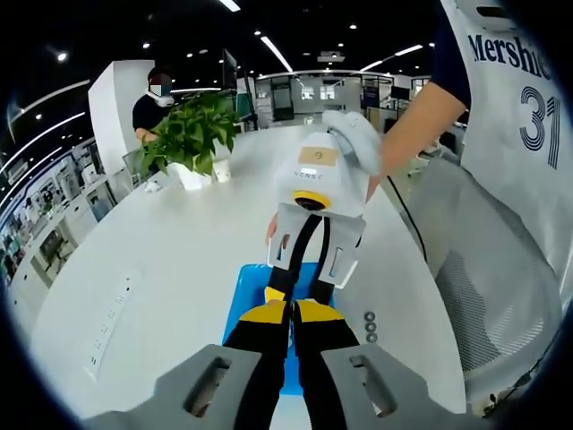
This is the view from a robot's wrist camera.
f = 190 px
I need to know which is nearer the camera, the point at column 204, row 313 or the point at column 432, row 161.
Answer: point at column 204, row 313
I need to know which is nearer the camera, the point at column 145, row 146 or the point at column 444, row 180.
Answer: point at column 444, row 180
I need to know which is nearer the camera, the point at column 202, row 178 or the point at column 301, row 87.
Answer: point at column 202, row 178
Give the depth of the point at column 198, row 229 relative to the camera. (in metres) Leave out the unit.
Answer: 0.426
